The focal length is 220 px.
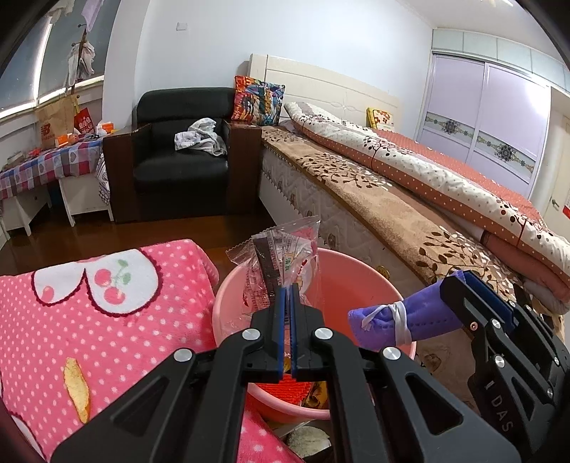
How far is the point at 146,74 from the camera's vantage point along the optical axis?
3.647 feet

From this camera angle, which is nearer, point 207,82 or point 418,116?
point 207,82

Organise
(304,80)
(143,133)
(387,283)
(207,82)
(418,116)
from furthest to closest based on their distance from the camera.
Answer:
(418,116), (304,80), (207,82), (143,133), (387,283)

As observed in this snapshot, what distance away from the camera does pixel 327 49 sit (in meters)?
1.468

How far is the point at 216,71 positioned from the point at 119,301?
1.827 metres

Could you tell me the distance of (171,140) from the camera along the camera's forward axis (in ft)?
4.015

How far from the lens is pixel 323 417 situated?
123mm

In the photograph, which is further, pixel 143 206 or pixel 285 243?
pixel 143 206

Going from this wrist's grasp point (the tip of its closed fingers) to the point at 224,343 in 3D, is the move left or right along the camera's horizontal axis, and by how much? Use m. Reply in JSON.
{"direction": "left", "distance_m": 0.023}

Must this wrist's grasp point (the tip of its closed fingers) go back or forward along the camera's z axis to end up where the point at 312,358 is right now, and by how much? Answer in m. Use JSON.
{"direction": "back", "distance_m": 0.062}

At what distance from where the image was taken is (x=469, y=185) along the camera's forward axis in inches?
18.35

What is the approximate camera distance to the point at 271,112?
57.41 inches

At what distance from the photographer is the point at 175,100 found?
121.6cm

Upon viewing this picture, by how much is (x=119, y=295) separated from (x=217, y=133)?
1.376 meters

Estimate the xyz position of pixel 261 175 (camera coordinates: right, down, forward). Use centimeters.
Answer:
(-14.8, -35.8, 128.5)

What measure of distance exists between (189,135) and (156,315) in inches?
49.61

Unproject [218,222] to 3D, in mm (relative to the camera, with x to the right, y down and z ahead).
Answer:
(-392, -73, 1238)

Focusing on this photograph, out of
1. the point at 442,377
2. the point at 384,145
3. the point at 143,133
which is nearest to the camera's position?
the point at 442,377

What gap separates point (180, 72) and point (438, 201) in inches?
73.92

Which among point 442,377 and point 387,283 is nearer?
point 387,283

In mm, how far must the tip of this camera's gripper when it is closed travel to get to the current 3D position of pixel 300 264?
22

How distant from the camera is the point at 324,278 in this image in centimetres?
31.7

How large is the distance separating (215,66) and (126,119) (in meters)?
0.818

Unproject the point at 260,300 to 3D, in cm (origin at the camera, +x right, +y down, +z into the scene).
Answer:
(-1.7, 4.3, 13.9)

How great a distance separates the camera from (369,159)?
79.9 centimetres

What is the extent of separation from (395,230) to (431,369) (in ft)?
1.120

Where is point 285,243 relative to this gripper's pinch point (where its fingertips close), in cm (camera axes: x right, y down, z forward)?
(0.0, -2.9, 1.6)
